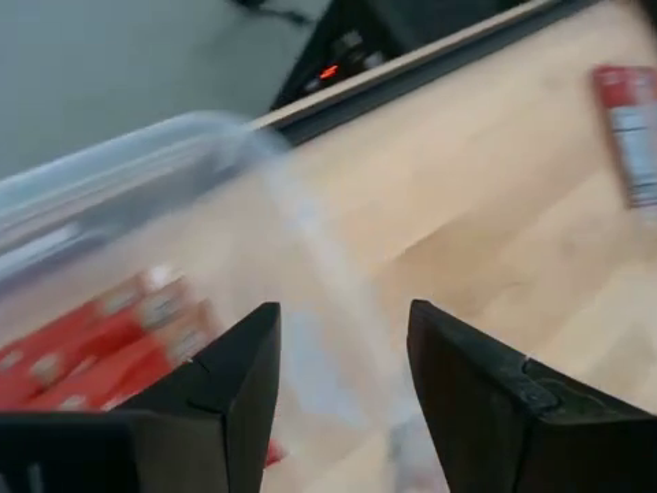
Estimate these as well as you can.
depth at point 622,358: 43.0 centimeters
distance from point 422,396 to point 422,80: 34.3 centimeters
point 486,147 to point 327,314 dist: 22.2 centimeters
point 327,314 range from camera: 32.0 centimeters
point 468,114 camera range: 41.4 centimeters
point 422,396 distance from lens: 9.7 centimeters
